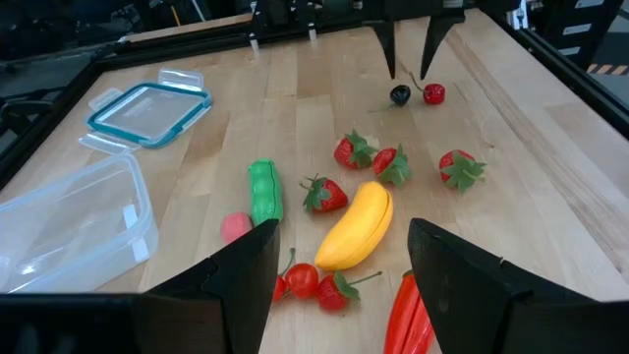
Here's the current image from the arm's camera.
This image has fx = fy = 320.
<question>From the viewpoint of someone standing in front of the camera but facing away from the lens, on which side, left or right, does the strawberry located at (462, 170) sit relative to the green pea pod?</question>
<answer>right</answer>
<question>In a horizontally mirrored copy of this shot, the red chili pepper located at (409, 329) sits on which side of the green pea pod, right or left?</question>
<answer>left</answer>
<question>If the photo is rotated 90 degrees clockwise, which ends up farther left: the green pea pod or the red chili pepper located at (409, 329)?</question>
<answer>the red chili pepper</answer>
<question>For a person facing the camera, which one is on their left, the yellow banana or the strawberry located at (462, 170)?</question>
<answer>the strawberry</answer>
